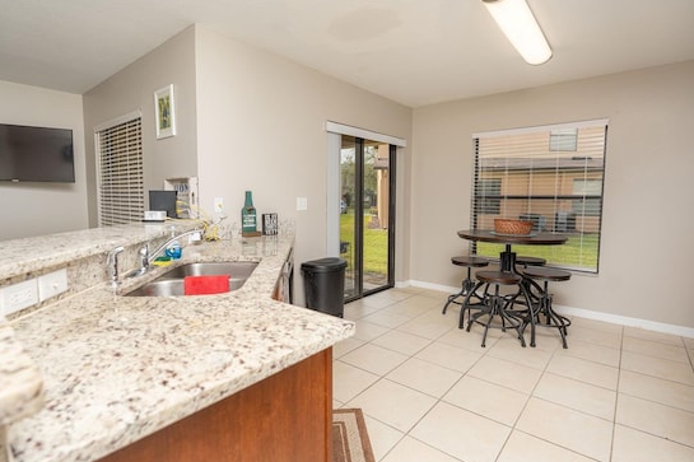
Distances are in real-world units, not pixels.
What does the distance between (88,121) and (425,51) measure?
13.0 feet

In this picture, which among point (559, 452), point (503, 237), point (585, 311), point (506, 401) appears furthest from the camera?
point (585, 311)

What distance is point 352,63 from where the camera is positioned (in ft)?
10.7

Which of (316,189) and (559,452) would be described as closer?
(559,452)

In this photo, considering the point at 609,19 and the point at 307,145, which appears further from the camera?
the point at 307,145

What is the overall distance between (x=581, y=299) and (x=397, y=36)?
10.9 feet

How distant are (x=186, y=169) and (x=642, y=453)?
10.8ft

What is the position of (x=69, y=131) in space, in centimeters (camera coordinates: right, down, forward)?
(-326, -117, 403)

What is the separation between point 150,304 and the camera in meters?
1.11

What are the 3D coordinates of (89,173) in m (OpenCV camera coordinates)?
(-3.20, -0.71, 4.28)

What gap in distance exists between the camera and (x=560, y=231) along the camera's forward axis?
13.1 feet

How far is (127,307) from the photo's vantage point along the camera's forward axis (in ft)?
3.57

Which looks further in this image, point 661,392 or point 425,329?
point 425,329

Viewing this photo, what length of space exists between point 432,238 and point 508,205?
1053 millimetres

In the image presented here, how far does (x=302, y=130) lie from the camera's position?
11.1 ft

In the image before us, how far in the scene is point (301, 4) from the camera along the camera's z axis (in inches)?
88.8

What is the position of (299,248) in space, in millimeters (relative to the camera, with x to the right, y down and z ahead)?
(-474, 173, 3505)

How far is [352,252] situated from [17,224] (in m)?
3.85

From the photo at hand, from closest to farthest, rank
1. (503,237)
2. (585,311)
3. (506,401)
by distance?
1. (506,401)
2. (503,237)
3. (585,311)

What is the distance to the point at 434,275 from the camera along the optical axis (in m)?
4.89

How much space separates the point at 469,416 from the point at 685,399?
1.46 meters

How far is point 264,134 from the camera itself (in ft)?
9.91

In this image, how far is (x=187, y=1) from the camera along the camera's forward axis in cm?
222
